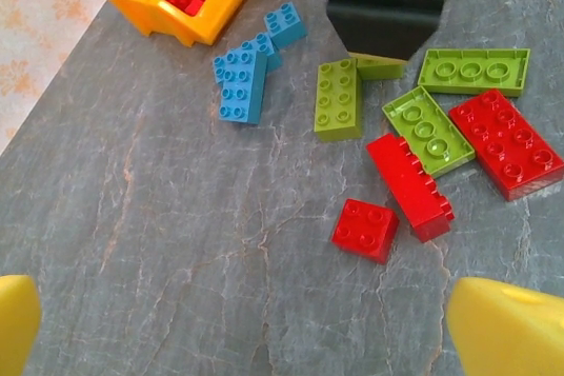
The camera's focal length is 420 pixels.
If I flick the lime green brick at (437, 141) sideways toward whichever left-or-right border of the image is farthest, does it go right or left?
=> left
To bring the red lego at (514, 156) to the middle of the view, should the viewport pan right or left?
=> right
